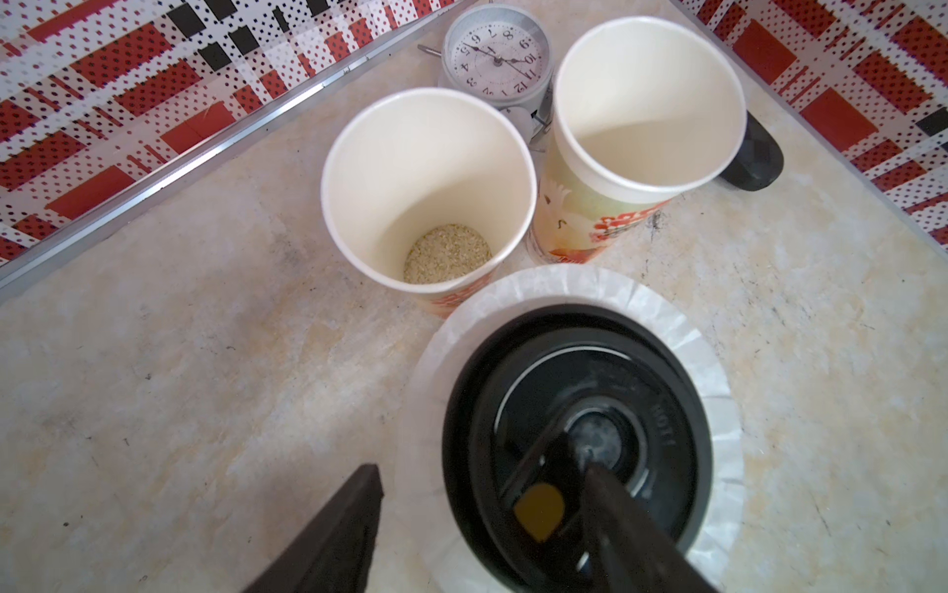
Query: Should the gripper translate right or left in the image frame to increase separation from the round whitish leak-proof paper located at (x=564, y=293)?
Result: left
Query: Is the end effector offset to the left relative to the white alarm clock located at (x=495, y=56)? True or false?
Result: true
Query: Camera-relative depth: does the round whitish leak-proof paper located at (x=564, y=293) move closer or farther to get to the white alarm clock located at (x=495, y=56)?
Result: farther
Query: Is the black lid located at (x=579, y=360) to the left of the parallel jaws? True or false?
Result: false
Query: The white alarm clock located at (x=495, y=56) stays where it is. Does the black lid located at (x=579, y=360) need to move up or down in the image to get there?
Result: up
